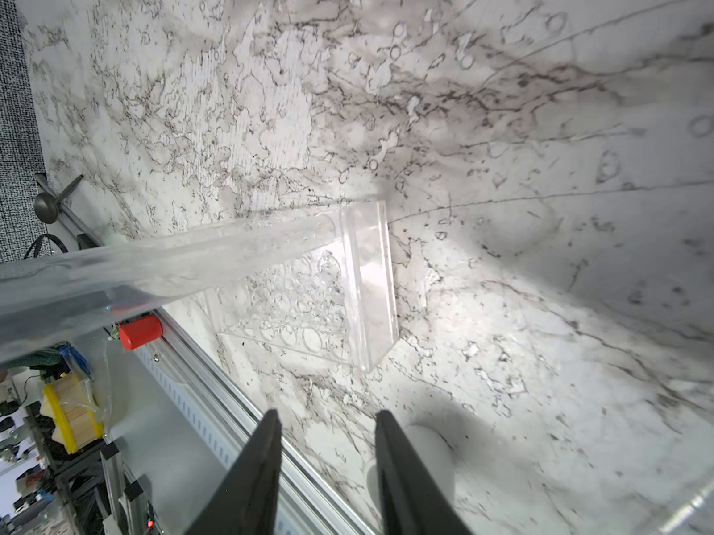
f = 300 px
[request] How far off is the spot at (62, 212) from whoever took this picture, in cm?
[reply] 46.2
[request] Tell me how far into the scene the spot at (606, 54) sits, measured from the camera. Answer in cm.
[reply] 10.5
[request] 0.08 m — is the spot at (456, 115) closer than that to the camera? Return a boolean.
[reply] false
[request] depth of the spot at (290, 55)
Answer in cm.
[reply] 16.4
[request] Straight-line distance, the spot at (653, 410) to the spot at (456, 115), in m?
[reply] 0.130
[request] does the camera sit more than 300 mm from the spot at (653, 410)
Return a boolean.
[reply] false
